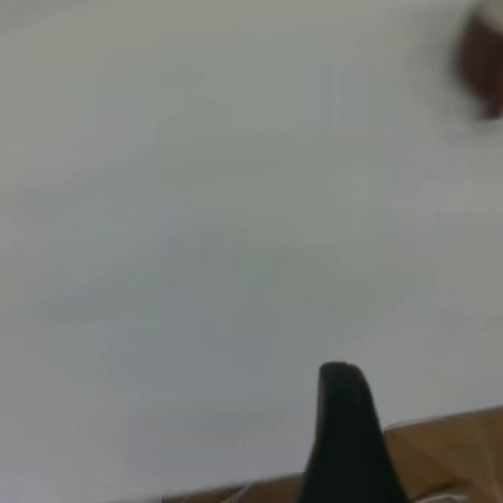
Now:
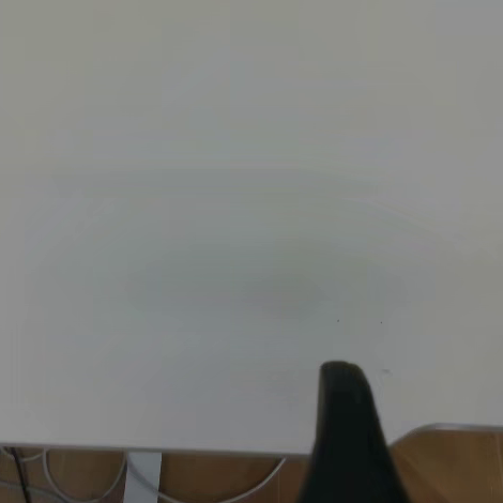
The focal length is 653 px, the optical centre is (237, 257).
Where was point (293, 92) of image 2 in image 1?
[206, 141]
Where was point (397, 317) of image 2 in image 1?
[341, 334]
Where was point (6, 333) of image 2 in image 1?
out of view
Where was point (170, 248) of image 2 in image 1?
[125, 316]
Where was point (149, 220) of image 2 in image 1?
[99, 294]
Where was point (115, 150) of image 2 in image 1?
[51, 232]
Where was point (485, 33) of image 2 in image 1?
[366, 50]
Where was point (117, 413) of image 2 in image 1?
[111, 483]
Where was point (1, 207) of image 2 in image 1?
out of view
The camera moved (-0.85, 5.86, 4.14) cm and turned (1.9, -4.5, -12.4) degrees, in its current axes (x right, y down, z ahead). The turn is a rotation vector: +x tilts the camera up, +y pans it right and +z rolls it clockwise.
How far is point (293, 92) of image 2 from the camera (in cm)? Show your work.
Same point in image 1: (206, 141)
Lens distortion: small
With the camera's turn undone = (206, 141) rotated by (-1.9, 4.5, 12.4) degrees = (280, 165)
Disparity in y = 165 − 92 = 73 px
Pixels from centre = 165 − 257 = -92 px
Depth = (focal length × move down − pixels from centre × move ahead) / disparity = (653 × 5.86 − (-92) × 4.14) / 73 = (3826.58 − (-380.88)) / 73 = 4207.46 / 73 = 57.6 cm
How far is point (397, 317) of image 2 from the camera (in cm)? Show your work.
Same point in image 1: (341, 334)
Lens distortion: small
With the camera's turn undone = (341, 334) rotated by (-1.9, 4.5, 12.4) degrees = (373, 384)
Disparity in y = 384 − 317 = 67 px
Pixels from centre = 384 − 257 = 127 px
Depth = (focal length × move down − pixels from centre × move ahead) / disparity = (653 × 5.86 − 127 × 4.14) / 67 = (3826.58 − 525.78) / 67 = 3300.8 / 67 = 49.3 cm
